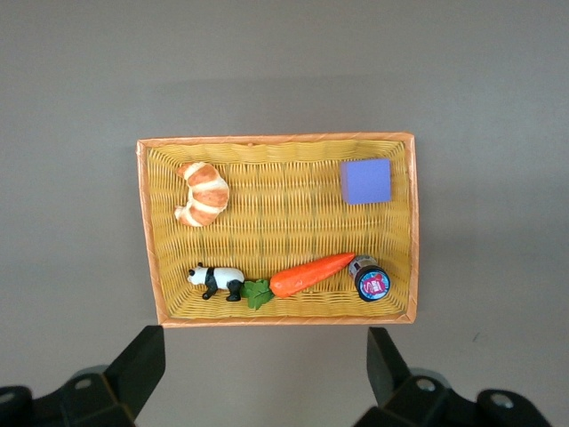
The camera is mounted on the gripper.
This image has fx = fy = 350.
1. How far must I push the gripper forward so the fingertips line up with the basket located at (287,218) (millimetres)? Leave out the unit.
398
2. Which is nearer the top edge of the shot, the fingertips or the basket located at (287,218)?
the basket located at (287,218)
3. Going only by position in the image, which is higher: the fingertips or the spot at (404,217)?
the spot at (404,217)
